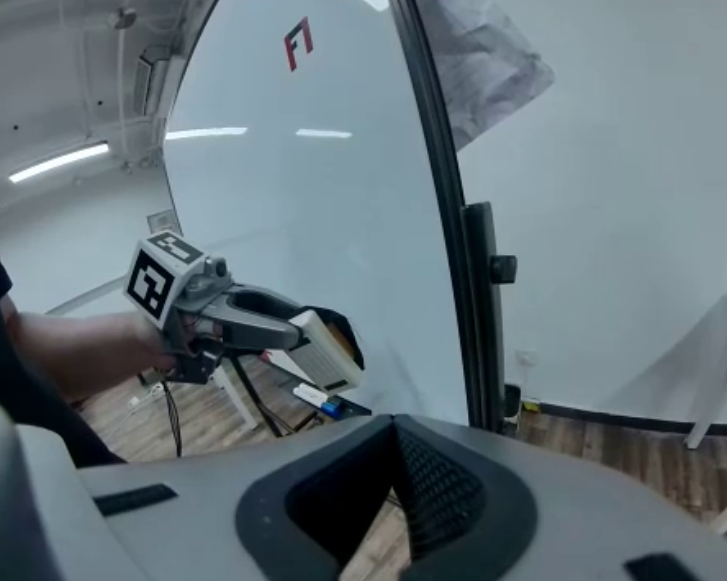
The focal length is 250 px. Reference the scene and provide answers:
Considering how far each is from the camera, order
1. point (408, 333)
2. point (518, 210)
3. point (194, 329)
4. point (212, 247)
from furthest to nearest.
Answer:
point (518, 210) → point (212, 247) → point (408, 333) → point (194, 329)

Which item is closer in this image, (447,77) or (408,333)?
(447,77)

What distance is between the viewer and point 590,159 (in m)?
0.58

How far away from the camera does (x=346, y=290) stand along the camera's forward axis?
0.34 m

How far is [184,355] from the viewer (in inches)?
9.33

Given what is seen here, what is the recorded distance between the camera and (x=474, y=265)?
0.19 m

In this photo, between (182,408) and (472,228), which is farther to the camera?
(182,408)

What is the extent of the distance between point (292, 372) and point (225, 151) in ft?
1.74

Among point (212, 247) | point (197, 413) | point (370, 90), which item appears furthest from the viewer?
point (197, 413)

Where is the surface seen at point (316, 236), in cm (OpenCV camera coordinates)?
(-6.5, -7.4, 33.6)

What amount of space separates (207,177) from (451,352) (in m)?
0.69

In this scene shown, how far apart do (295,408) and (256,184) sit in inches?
67.15

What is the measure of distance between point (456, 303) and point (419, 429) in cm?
16.1

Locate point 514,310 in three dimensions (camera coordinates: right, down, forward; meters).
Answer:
(0.675, 0.085, 0.979)

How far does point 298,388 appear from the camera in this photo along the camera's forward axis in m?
0.55

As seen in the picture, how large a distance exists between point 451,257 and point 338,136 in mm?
180

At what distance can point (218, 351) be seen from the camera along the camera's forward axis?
9.96 inches

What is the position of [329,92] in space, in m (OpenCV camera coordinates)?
(-0.041, -0.217, 0.232)

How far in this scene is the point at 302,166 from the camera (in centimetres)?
30.4

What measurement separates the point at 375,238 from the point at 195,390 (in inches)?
118.62

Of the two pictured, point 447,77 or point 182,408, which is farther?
point 182,408

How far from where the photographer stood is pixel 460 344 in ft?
0.79

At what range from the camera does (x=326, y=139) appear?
0.26m
